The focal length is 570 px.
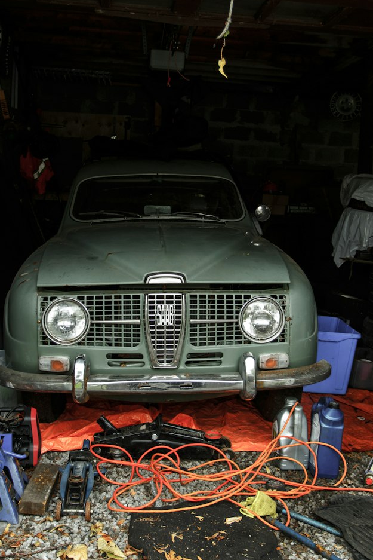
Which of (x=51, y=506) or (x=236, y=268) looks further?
(x=236, y=268)

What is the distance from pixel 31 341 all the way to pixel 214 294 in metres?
1.07

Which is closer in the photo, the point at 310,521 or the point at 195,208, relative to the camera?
the point at 310,521

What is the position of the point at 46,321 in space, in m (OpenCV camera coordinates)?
(-0.79, 0.23, 3.19)

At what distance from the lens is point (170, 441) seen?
333 cm

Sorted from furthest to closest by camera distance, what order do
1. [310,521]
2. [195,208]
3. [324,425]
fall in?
[195,208] > [324,425] > [310,521]

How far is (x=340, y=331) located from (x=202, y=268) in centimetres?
184

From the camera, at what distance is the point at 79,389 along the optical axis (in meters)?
3.07

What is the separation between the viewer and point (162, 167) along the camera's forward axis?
4728mm

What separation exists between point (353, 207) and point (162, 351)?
3.88 meters

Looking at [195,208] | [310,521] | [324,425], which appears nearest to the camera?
[310,521]

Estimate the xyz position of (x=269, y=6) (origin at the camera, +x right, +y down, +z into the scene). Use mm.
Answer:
(755, -2485, 5130)

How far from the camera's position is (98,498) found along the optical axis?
2.97 metres

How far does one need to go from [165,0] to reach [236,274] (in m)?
3.17

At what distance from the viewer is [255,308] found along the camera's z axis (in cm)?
332

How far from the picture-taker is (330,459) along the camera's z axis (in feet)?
10.7

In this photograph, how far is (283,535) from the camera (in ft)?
8.91

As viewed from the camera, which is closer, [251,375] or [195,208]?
[251,375]

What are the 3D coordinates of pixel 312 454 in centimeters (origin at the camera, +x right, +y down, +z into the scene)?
(70, 97, 326)

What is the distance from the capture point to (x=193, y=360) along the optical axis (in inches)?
129

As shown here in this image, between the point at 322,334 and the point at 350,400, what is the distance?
60 cm

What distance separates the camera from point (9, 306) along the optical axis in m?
3.34

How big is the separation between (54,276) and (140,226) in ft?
3.39
